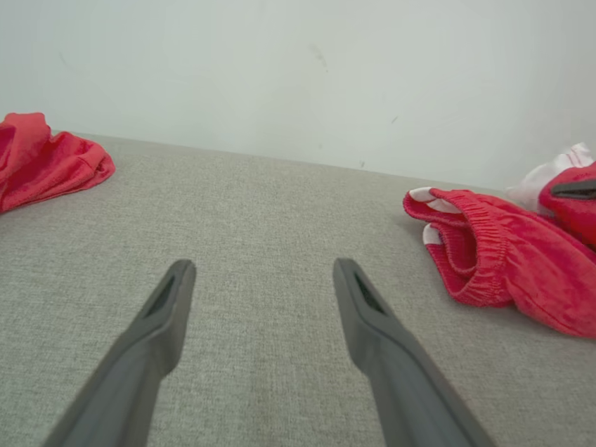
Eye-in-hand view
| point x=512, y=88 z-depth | 64.4 centimetres |
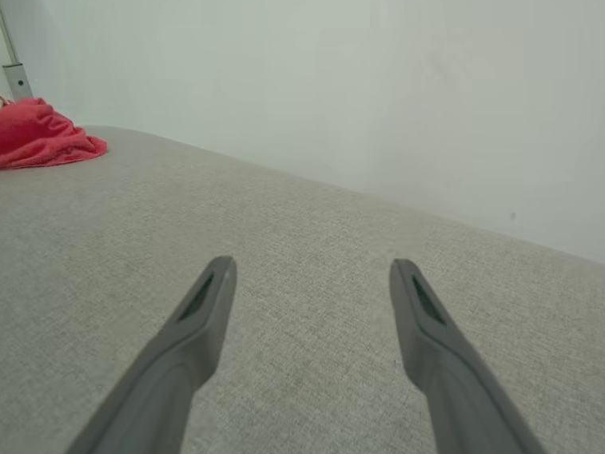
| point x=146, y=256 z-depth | 23.9 centimetres |
